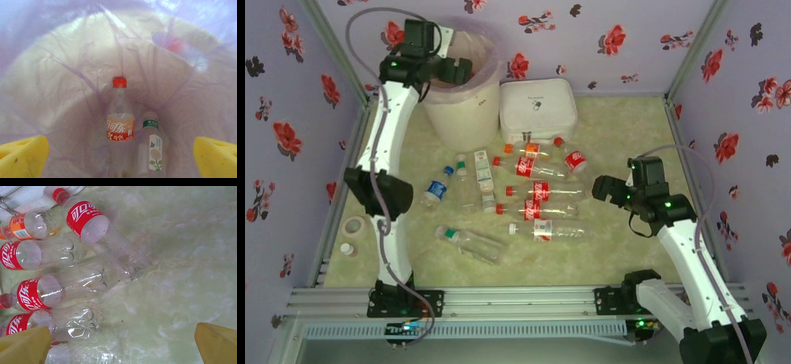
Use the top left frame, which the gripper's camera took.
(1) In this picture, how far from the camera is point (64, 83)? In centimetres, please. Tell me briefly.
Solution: About 25.3 cm from the camera.
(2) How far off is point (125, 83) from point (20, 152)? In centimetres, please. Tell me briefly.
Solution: It comes to 24.3 cm.
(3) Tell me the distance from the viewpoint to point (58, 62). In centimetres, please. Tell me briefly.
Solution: 22.3 cm or so.
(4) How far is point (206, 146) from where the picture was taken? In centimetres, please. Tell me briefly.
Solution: The camera is 7.7 cm from point (206, 146).
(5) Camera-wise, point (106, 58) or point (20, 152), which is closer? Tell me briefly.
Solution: That would be point (20, 152).
